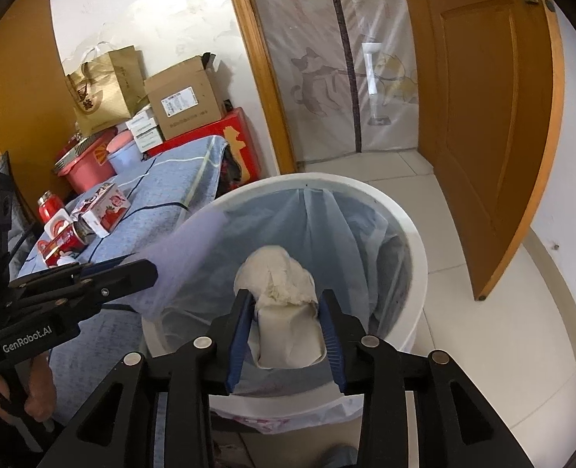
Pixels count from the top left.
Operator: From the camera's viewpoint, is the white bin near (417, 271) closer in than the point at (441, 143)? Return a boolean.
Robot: True
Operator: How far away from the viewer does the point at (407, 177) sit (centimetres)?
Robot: Roughly 109.3 cm from the viewpoint.
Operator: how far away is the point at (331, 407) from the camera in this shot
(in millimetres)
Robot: 100 mm or so.
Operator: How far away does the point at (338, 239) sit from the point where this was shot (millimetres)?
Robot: The camera is 273 mm from the point at (338, 239).
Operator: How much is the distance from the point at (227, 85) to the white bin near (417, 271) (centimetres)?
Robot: ~97.9 cm
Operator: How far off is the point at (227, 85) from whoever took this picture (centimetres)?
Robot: I'd estimate 81.6 cm.
